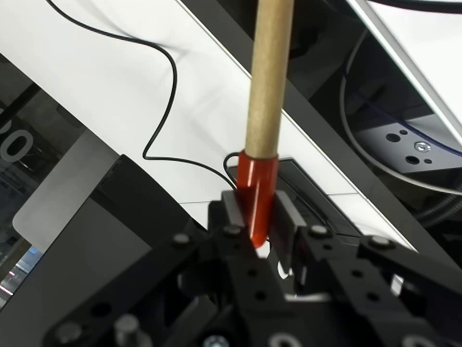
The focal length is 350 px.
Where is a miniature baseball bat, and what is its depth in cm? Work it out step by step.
Position in the image: (268, 82)
Endpoints: (247, 121), (279, 125)
Size in pixels = sqrt((279 - 247)**2 + (125 - 121)**2) = 32 px
Real size ~ 1.4 cm
Depth = focal length * real size / size in pixels = 350 * 1.4 / 32 = 15.3 cm
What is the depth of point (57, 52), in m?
0.747
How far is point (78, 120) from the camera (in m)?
1.127
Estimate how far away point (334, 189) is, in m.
0.551
